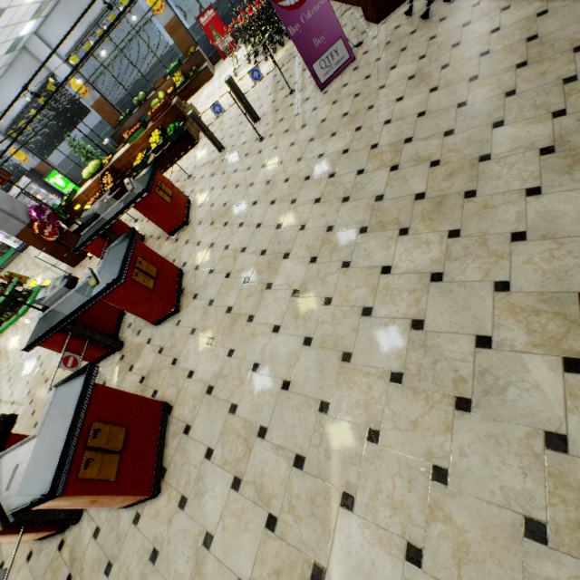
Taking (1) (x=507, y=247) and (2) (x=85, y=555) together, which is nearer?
(1) (x=507, y=247)

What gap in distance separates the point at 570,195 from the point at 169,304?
4.38 m

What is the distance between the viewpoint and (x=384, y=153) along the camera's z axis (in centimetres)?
354

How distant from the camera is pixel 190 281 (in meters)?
4.57

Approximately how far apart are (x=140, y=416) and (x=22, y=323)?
362 inches

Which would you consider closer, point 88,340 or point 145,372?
point 145,372

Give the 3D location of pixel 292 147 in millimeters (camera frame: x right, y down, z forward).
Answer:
(39, -2461, 5000)

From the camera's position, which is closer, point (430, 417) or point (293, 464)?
point (430, 417)

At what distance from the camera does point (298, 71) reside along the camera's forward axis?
6828 millimetres

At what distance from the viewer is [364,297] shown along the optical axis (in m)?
2.65

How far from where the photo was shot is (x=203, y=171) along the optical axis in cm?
693

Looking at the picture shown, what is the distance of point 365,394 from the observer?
2209 millimetres

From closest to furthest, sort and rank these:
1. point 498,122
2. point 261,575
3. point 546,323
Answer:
point 546,323
point 261,575
point 498,122

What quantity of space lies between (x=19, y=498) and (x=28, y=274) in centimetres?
1455

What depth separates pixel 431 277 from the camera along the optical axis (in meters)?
2.39

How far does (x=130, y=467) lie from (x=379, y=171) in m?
4.00

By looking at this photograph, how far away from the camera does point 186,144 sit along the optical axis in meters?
8.39

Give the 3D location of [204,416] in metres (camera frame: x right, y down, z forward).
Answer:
(-0.88, 1.30, 2.99)

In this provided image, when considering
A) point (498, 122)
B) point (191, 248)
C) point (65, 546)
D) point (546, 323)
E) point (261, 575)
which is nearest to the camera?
point (546, 323)

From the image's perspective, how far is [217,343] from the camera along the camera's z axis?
3.46 m

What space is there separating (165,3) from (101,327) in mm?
14540

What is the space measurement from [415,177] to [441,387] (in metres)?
2.18

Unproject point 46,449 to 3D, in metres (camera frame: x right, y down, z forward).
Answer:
(-2.09, 1.37, 2.50)
